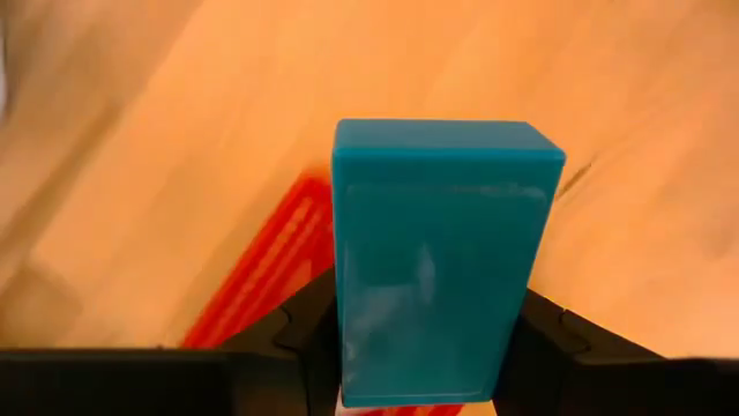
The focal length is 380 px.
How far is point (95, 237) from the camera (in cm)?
22.5
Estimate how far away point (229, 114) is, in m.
0.23
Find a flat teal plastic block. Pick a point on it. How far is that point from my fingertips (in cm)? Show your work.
Where the fingertips would meet: pixel (407, 277), depth ≈ 11.0 cm
Flat teal plastic block: pixel (437, 260), depth ≈ 6.5 cm
Forward = object depth − fingertip depth = 6.5 − 11.0 = -4.5 cm
Right of the fingertips ≈ 0.1 cm
Down from the fingertips ≈ -1.1 cm
Total distance = √(forward² + right² + down²) = √((-4.5)² + 0.1² + (-1.1)²) = 4.6 cm
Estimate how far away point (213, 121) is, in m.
0.23
